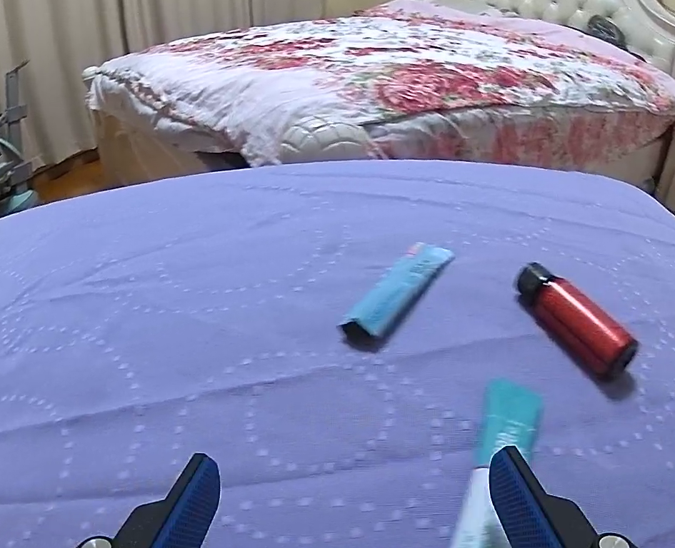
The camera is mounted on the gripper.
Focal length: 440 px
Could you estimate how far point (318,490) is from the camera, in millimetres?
135 millimetres

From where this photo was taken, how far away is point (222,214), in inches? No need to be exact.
12 inches

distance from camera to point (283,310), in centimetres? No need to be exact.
21 centimetres

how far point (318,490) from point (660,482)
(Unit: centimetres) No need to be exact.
14 centimetres

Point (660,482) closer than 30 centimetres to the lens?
Yes

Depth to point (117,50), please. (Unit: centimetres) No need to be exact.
206 centimetres

